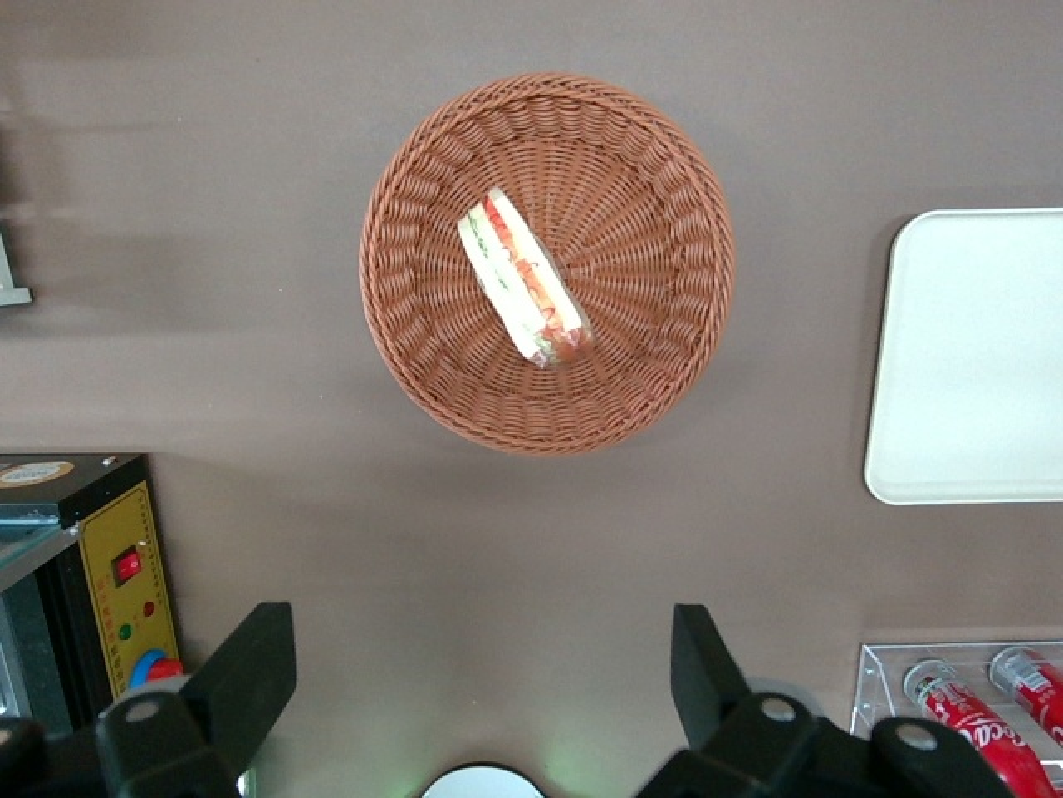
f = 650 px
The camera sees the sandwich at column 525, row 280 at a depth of 46.3 cm.
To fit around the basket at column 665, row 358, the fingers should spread 29.3 cm.
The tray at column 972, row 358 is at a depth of 57.5 cm.
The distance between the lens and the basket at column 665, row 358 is 54.5 cm.
